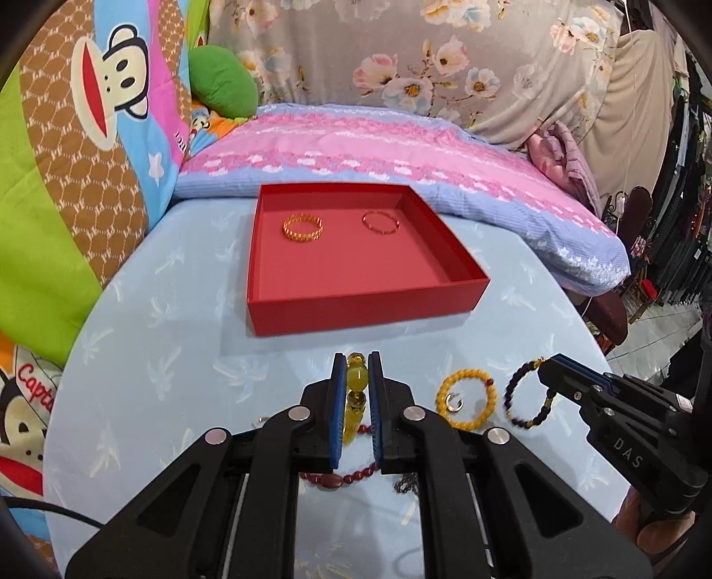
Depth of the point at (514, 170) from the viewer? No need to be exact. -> about 80cm
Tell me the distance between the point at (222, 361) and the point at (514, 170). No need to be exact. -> about 103cm
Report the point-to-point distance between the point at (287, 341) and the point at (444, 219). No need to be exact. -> about 35cm
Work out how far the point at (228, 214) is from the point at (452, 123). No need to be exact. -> about 107cm
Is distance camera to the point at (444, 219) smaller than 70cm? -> yes
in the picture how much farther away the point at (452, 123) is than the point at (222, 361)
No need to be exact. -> about 78cm
